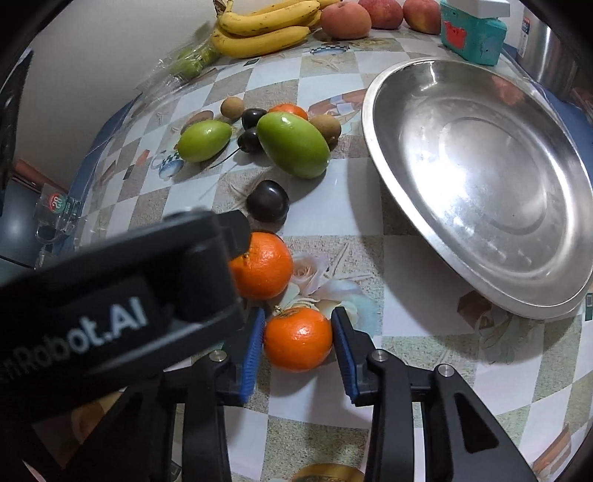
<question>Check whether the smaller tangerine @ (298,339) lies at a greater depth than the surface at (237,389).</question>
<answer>Yes</answer>
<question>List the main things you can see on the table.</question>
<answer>The table holds bananas, reddish round fruits, orange citrus fruits, green oval fruits, dark oval fruits, small brown round items, a metal tray and a teal container with a white top.</answer>
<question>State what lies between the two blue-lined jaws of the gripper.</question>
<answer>A small orange citrus fruit lies between the gripper's jaws.</answer>
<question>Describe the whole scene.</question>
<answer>A black gripper with blue-lined jaws reaches over a table covered with a checked, flower-patterned cloth. Assorted fruit is spread across the table, including orange citrus fruits, green and dark oval ones, and yellow bananas at the back. A large, empty, shiny metal tray sits on the right.</answer>
